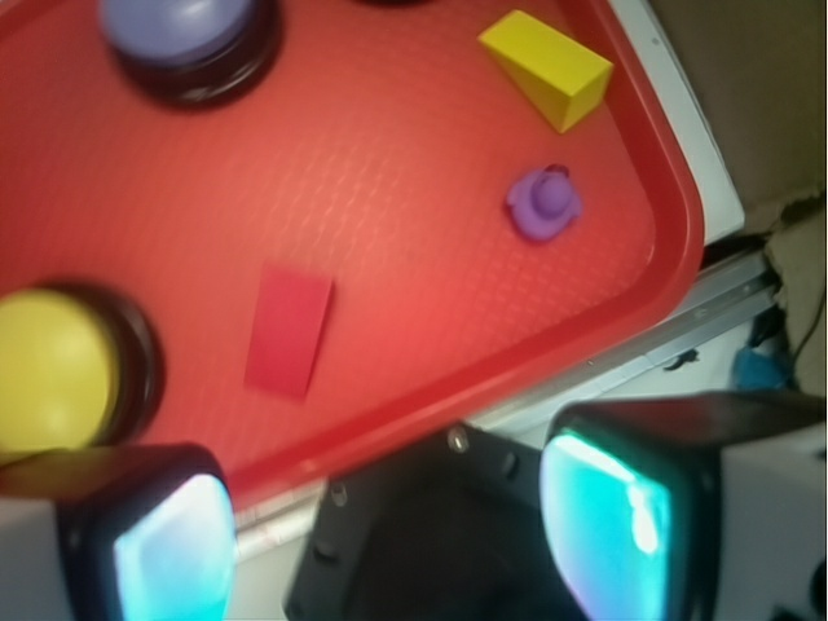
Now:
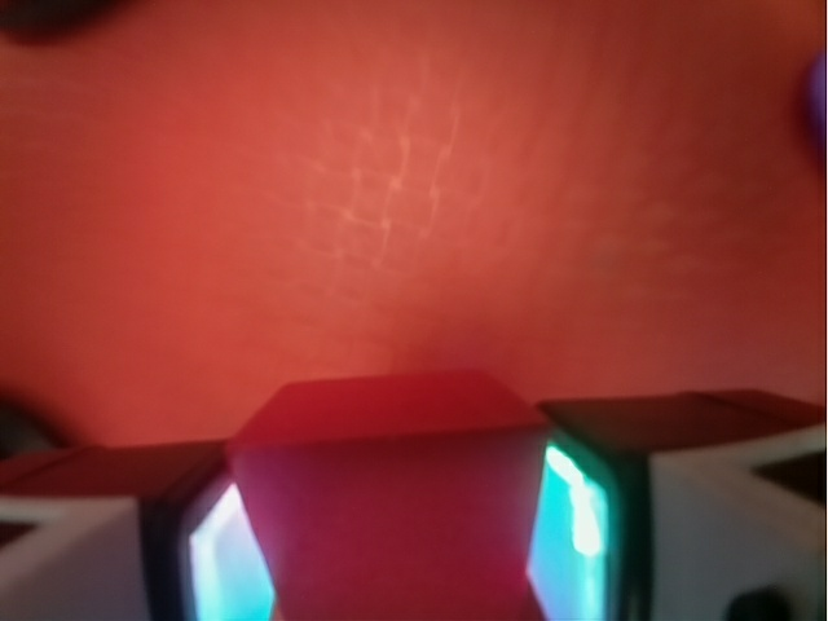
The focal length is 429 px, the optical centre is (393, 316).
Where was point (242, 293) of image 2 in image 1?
[253, 235]
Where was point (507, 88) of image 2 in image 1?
[392, 164]
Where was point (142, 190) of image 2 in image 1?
[208, 175]
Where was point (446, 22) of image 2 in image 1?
[371, 128]
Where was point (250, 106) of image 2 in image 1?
[272, 146]
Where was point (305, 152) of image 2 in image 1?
[296, 174]
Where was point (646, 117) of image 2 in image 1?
[451, 187]
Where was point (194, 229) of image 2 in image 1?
[233, 200]
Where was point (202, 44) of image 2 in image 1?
[252, 110]
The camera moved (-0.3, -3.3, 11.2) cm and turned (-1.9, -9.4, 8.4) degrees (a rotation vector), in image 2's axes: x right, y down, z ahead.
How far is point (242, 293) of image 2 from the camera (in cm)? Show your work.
Same point in image 1: (253, 235)
Lens distortion: small
Corrected for the turn = (253, 235) rotated by (1.9, 9.4, -8.4) degrees = (316, 239)
Parallax in x = 316 − 242 = 74 px
Pixels from centre = 316 − 393 = -77 px
Depth = (focal length × move right − pixels from centre × move ahead) / parallax = (429 × (-0.3) − (-77) × 11.2) / 74 = (-128.7 − (-862.4)) / 74 = 733.7 / 74 = 9.9 cm
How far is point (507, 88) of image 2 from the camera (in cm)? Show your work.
Same point in image 1: (392, 164)
Lens distortion: small
Corrected for the turn = (392, 164) rotated by (1.9, 9.4, -8.4) degrees = (439, 143)
Parallax in x = 439 − 507 = -68 px
Pixels from centre = 439 − 393 = 46 px
Depth = (focal length × move right − pixels from centre × move ahead) / parallax = (429 × (-0.3) − 46 × 11.2) / (-68) = (-128.7 − 515.2) / (-68) = -643.9 / (-68) = 9.5 cm
